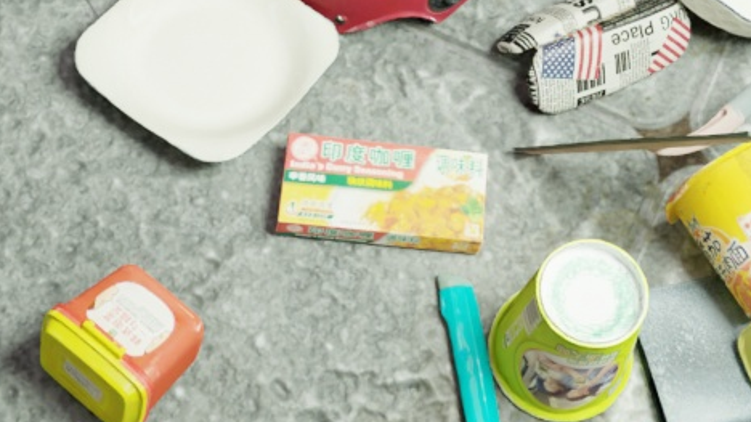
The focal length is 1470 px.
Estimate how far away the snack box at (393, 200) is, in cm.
113.5
